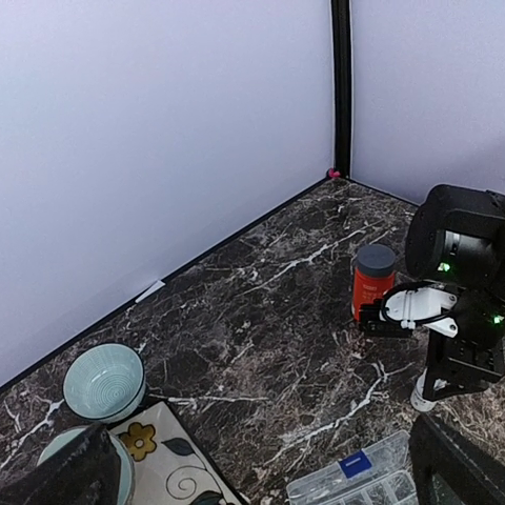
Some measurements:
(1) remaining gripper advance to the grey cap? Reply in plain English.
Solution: Roughly 13.2 in ahead of the tips.
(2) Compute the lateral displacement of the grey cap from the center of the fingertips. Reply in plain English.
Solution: 5.6 in right or so.
